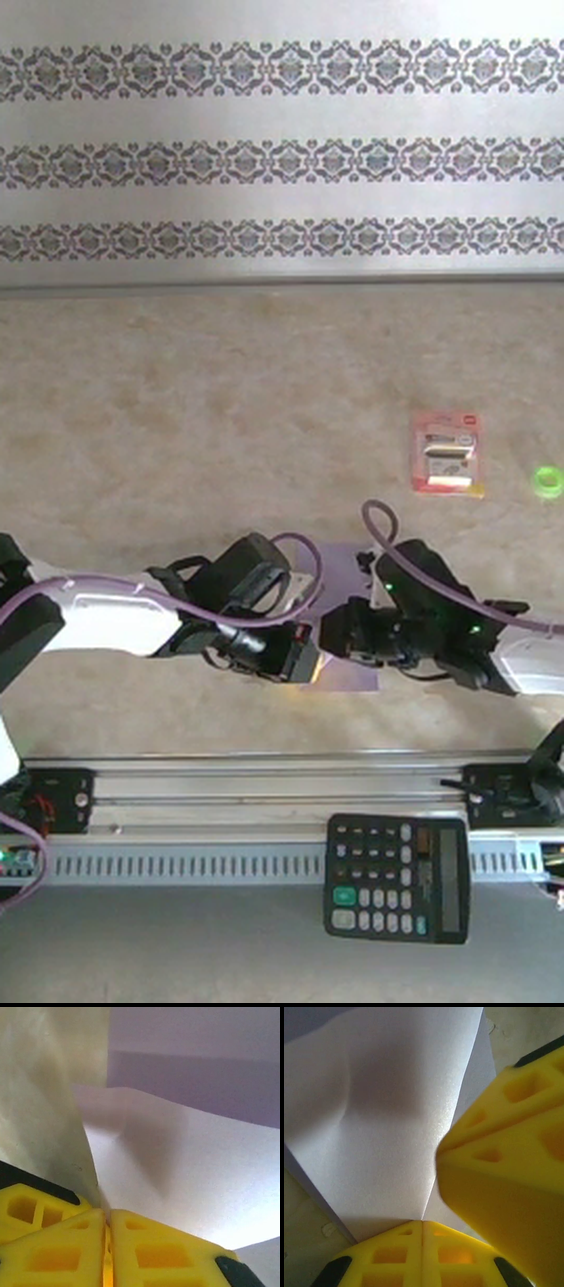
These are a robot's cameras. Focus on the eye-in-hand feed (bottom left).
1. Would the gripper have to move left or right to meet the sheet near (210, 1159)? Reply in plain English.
The lateral correction needed for the sheet near (210, 1159) is to the right.
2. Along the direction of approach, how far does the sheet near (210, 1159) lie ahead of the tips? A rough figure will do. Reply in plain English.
To be level with the sheet near (210, 1159), the gripper must still advance 9 mm.
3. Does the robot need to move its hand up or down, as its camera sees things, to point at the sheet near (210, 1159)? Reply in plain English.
To face the sheet near (210, 1159) head-on, the arm should shift in its camera frame up.
